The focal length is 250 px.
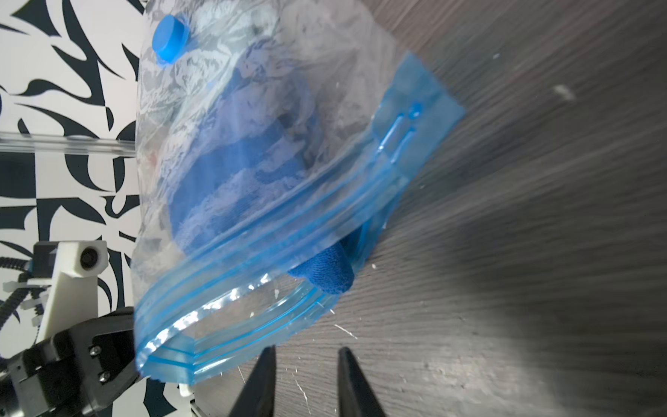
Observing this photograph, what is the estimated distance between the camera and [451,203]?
11.0 cm

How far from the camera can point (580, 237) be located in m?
0.084

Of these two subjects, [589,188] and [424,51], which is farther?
[424,51]

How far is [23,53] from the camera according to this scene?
45.6 centimetres

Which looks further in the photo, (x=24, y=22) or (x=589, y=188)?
(x=24, y=22)

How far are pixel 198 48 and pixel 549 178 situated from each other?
234mm

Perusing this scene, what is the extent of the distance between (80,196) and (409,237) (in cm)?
92.6

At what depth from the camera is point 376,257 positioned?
0.143 metres

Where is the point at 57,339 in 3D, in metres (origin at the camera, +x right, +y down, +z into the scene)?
(-0.217, 0.096, 0.176)

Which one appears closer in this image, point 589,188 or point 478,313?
point 589,188

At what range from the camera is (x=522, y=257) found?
0.094m

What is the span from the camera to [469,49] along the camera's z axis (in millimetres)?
101

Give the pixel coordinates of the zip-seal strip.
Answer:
(276, 237)

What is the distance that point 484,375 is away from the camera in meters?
0.106

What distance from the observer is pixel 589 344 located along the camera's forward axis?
8.4 centimetres

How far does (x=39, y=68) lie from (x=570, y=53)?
0.840 m

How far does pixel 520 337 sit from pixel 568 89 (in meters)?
0.078

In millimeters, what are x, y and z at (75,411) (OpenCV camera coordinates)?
(-203, 149, 176)
